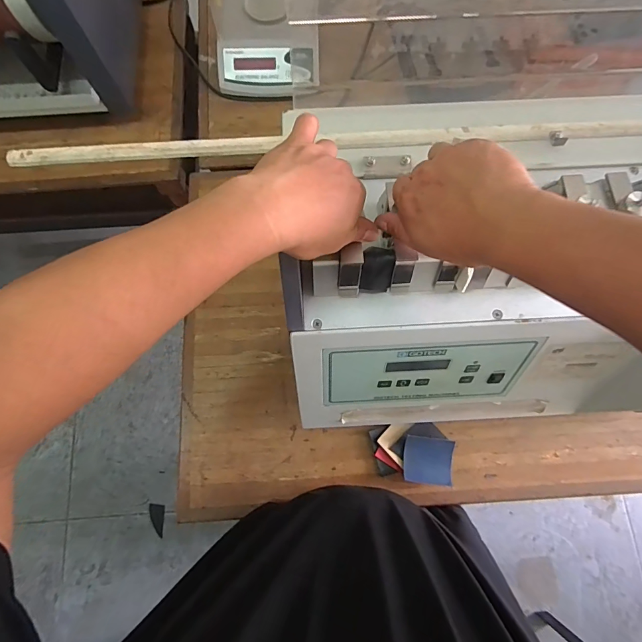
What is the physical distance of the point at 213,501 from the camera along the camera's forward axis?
1.826 feet

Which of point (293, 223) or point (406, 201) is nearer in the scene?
point (293, 223)

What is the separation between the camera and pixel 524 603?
1192mm

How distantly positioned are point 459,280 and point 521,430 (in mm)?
357

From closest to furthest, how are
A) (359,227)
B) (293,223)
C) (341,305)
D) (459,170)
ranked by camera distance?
1. (293,223)
2. (459,170)
3. (359,227)
4. (341,305)

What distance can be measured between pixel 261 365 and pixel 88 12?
0.595m

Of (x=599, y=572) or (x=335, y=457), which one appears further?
(x=599, y=572)

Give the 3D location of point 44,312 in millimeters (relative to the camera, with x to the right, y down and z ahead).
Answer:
(-133, -4, 185)

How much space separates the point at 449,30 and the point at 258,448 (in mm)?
820

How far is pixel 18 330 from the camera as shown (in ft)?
0.588

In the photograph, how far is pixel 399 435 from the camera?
57.1cm

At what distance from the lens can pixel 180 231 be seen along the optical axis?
8.19 inches

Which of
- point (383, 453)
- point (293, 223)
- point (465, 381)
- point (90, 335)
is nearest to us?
point (90, 335)

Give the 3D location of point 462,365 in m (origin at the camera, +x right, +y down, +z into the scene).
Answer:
(0.156, 0.049, 0.423)

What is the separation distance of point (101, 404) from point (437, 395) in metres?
1.250

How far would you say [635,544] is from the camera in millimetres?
1233

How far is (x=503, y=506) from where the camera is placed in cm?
126.2

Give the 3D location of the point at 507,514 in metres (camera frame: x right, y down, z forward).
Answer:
(0.608, 0.632, 1.257)

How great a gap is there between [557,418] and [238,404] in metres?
0.489

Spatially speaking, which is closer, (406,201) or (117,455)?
(406,201)

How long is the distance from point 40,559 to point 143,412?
1.680 feet

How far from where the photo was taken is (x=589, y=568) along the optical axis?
47.63 inches

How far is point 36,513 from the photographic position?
1212 mm
